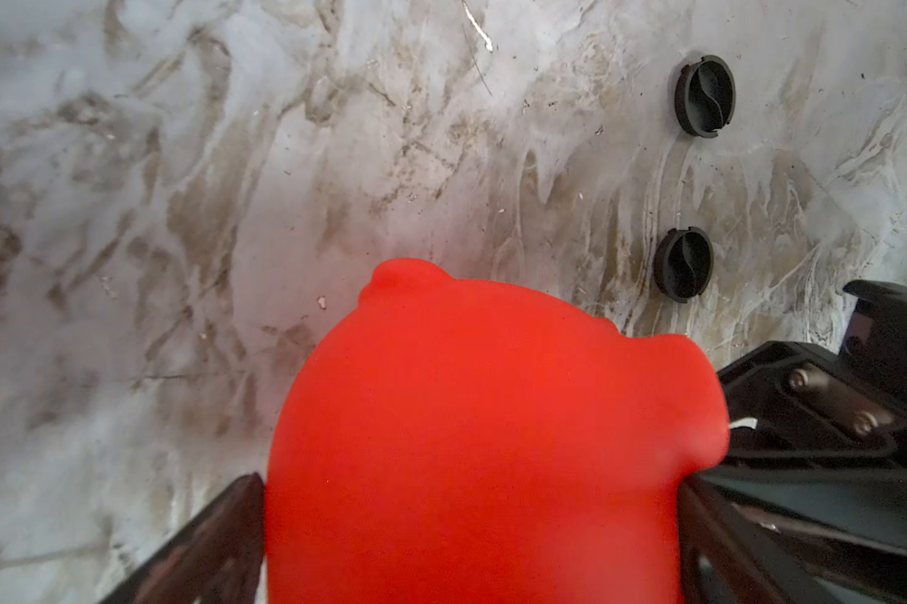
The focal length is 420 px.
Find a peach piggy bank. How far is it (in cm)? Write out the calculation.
Pixel: (491, 437)
Endpoints: (275, 436), (728, 436)
Span in the image = 728 − 275 = 453 px
Physical span ≈ 9.1 cm
Depth = focal length × physical span ÷ span in the image = 420 × 9.1 ÷ 453 = 8.4 cm
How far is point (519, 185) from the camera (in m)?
0.171
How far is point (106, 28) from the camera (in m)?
0.113
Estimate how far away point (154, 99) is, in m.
0.119
